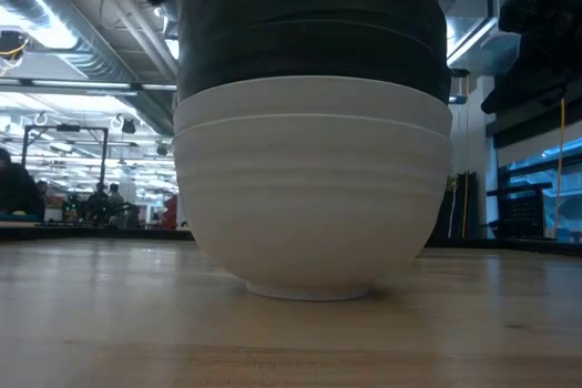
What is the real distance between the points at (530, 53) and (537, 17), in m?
0.049
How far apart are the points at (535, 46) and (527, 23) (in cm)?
6.5
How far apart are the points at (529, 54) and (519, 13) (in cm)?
5.9
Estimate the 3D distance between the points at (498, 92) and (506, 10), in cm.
9.7
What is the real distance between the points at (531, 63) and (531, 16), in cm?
5.7
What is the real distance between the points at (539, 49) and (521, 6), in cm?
6.0
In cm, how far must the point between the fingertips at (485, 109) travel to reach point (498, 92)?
2.1
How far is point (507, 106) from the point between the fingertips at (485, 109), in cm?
2.2
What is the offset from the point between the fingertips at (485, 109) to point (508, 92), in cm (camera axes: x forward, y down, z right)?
-1.9, -1.3, 1.4
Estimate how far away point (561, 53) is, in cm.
34.3
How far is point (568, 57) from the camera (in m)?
0.340
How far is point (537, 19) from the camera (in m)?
0.384
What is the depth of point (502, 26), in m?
0.424
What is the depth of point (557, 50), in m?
0.345
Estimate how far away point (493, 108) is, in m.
0.387
